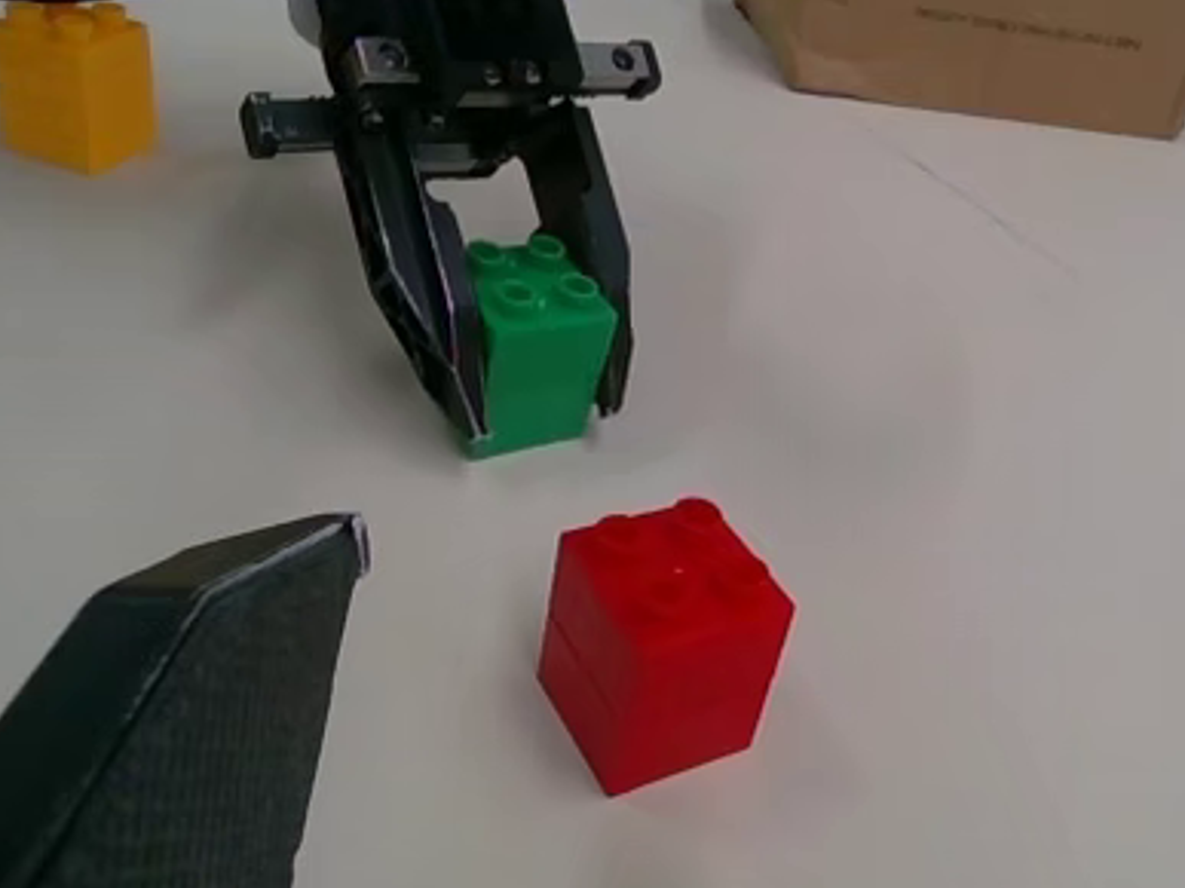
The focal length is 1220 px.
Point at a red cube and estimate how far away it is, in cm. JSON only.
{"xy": [659, 644], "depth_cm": 19.0}
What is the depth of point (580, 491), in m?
0.27
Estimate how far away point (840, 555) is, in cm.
27.1
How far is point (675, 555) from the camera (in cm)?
20.6
